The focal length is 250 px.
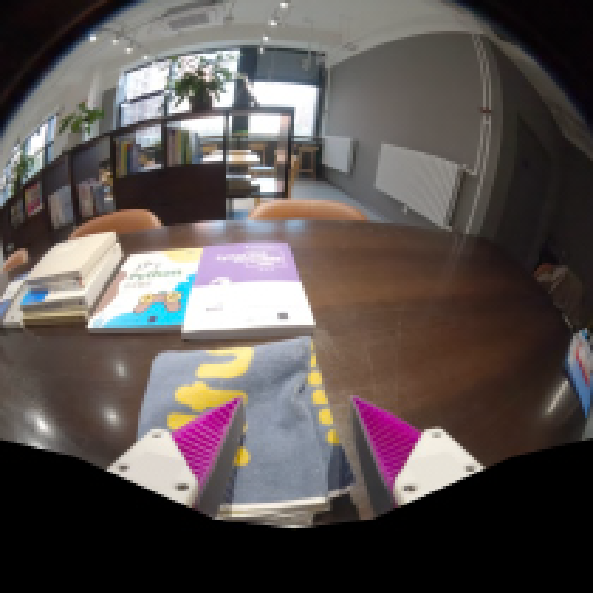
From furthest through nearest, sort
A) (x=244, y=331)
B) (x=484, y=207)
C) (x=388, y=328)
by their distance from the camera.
(x=484, y=207)
(x=388, y=328)
(x=244, y=331)

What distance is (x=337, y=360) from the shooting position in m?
0.313

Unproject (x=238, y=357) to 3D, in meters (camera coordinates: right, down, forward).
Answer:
(-0.056, 0.059, 0.232)

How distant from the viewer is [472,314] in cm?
41.5

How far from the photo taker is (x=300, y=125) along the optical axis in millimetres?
4547

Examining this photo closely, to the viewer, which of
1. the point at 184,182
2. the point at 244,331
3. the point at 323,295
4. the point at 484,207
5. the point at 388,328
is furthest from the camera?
the point at 484,207

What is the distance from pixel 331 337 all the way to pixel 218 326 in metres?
0.158

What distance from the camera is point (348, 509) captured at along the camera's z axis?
6.31 inches

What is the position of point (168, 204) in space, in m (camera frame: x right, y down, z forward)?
(-0.758, -0.550, 1.250)

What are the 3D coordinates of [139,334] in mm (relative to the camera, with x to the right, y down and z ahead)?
(-234, 55, 312)

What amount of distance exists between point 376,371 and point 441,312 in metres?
0.217

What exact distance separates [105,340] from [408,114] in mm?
3315

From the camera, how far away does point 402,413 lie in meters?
0.250

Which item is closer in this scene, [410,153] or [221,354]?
[221,354]

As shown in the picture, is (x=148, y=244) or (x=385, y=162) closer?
(x=148, y=244)

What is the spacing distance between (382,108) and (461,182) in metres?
1.833

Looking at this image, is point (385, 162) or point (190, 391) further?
point (385, 162)

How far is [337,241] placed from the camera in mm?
613

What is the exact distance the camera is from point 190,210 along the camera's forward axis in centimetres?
130.6

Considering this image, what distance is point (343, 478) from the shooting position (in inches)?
6.40

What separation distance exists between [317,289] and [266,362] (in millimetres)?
230

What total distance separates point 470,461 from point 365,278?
1.441 ft

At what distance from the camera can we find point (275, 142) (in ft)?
14.361
